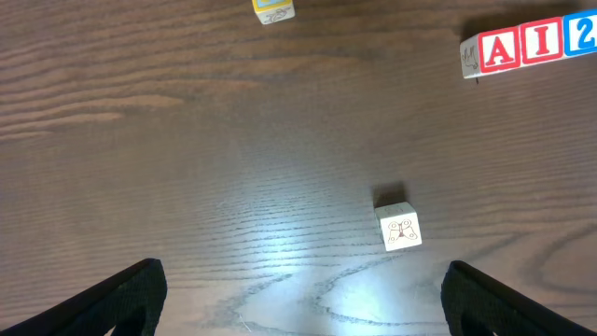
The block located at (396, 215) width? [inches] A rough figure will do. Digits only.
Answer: 1
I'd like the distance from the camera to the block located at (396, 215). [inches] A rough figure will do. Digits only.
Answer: 10
